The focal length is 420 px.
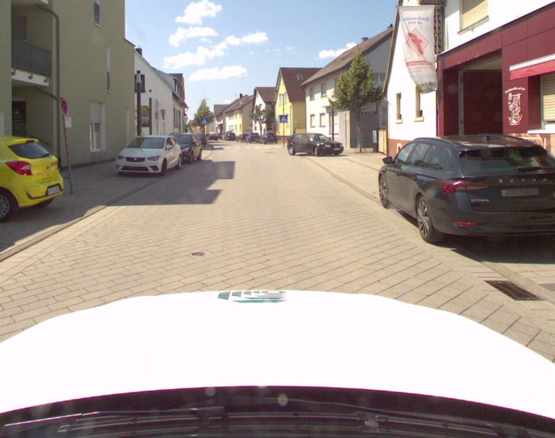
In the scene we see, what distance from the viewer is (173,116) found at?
35.8 metres

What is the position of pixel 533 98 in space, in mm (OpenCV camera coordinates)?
(5702, -2675, 9495)

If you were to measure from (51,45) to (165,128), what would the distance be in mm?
21955

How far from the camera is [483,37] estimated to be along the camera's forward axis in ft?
36.4

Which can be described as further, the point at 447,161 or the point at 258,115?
the point at 258,115

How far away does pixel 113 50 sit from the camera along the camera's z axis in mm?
19921

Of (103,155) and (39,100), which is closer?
(39,100)

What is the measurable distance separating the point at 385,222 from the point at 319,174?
8393 millimetres

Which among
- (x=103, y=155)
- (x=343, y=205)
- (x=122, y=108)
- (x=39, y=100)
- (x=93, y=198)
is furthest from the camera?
(x=122, y=108)

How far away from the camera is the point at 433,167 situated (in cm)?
606

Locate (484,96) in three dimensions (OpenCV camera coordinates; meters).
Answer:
(6.93, -4.08, 14.12)

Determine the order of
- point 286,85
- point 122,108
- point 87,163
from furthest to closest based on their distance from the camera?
1. point 286,85
2. point 122,108
3. point 87,163

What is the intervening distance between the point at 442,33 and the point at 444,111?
2667 mm

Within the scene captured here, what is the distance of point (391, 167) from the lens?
26.3ft

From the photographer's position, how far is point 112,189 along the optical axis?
11.2 metres

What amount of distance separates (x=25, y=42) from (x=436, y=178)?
15.3 m

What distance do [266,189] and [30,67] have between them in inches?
370

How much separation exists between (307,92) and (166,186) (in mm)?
36330

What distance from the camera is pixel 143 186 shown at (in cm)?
1204

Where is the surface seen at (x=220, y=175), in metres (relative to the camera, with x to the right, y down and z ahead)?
(-2.08, -1.53, 14.85)

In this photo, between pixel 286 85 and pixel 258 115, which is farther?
pixel 258 115

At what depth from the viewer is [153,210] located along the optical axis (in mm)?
8300

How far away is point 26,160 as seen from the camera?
285 inches
